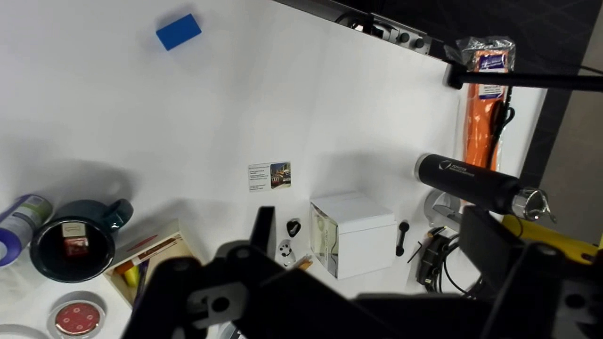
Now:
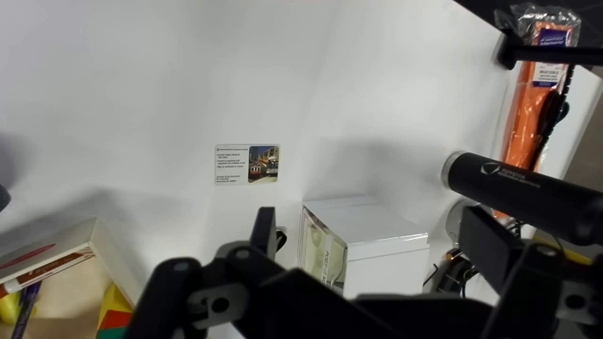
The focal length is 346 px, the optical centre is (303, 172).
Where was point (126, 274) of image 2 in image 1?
[198, 253]
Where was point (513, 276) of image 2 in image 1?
on the gripper
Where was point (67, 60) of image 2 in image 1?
[158, 123]
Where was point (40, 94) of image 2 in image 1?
[144, 145]
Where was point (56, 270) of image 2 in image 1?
[159, 250]
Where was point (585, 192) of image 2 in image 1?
[501, 177]
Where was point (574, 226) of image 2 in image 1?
[495, 200]
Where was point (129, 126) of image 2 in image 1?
[195, 158]
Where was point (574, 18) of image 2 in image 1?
[508, 42]
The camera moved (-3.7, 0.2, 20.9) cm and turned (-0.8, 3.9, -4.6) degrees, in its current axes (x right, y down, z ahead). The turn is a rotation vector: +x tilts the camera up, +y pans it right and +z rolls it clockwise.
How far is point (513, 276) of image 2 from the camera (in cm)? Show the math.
Match in image 1: it moves with the camera, so can't triangulate
Depth ~ 9.6 cm
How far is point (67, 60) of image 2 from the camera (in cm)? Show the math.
Match in image 1: (158, 123)
Lens distortion: small
Corrected for the turn = (158, 123) rotated by (0.8, -3.9, 4.6) degrees = (134, 104)
Shift in x = 134 - 67 = 67 px
Pixels from centre = 134 - 303 = -169 px
Depth = (focal length * move right - pixels from centre * move ahead) / shift = (346 * (-3.7) - (-169) * 20.9) / 67 = (-1280.2 - (-3532.1)) / 67 = 2251.9 / 67 = 33.6 cm
